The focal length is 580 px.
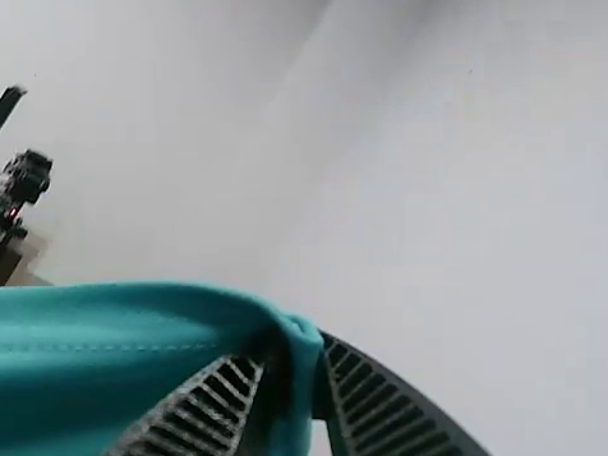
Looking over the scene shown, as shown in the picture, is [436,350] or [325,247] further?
[325,247]

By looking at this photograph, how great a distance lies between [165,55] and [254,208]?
45.6 centimetres

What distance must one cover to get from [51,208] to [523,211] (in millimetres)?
1147

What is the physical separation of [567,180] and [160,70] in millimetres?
1118

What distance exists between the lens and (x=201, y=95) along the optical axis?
5.089ft

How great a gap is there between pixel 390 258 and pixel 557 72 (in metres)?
0.392

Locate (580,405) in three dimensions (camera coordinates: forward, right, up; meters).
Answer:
(0.581, 0.283, -0.182)

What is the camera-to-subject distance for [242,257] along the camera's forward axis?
5.049ft

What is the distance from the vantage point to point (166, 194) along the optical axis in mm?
1522

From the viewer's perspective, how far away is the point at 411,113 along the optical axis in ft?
3.818

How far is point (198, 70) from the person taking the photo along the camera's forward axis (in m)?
1.553

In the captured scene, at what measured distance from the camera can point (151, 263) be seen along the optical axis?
4.929ft

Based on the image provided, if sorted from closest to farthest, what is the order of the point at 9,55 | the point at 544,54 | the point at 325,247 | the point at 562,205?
the point at 562,205
the point at 544,54
the point at 325,247
the point at 9,55

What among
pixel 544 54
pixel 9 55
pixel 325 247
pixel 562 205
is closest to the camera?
pixel 562 205

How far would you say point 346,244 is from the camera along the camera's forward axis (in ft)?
3.676

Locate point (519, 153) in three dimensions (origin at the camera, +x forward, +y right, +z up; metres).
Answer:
(0.851, 0.320, 0.110)

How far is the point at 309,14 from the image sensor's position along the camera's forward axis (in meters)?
1.611

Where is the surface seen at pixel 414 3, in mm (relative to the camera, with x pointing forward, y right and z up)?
(1354, 258, 524)

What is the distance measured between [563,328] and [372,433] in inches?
24.53

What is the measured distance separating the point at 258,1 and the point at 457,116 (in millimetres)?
800

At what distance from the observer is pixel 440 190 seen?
0.963 meters

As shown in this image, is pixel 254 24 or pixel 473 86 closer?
pixel 473 86

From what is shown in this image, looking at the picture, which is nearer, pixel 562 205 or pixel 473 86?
pixel 562 205
